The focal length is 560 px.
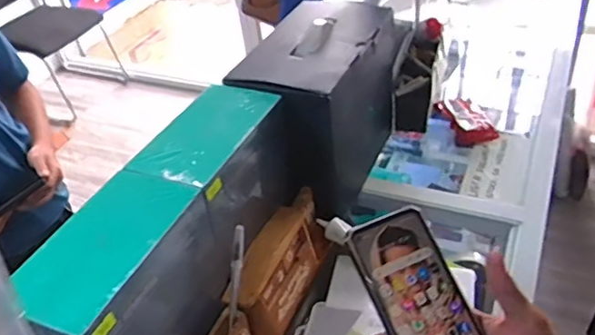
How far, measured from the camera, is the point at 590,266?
1765 mm

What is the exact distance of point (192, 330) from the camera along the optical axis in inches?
21.33

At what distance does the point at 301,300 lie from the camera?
608 millimetres

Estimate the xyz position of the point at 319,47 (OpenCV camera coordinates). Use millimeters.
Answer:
(26, -142, 666)

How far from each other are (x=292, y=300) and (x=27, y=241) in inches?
31.22

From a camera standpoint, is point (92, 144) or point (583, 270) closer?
point (583, 270)

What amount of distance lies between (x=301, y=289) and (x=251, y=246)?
79 millimetres

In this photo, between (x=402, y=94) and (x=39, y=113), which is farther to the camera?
(x=39, y=113)

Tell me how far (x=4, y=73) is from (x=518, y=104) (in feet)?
5.653

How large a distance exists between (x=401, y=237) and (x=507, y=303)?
0.100 metres

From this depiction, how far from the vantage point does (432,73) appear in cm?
81.1

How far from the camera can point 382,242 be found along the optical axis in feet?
1.577

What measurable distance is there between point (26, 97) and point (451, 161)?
2.990 ft

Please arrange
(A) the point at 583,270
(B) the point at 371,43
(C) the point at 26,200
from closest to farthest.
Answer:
(B) the point at 371,43 < (C) the point at 26,200 < (A) the point at 583,270

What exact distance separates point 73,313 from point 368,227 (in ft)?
0.844

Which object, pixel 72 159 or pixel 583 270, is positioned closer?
pixel 583 270

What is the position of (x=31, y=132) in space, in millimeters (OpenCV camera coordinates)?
(-547, -73, 1166)

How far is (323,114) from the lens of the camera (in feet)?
1.978

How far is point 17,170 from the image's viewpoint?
3.575ft

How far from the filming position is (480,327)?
18.33 inches

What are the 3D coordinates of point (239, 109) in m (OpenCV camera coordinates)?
(-0.060, -0.060, 0.581)

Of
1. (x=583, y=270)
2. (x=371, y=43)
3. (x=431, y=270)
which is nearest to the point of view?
(x=431, y=270)

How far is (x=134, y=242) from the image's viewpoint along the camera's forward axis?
1.643ft
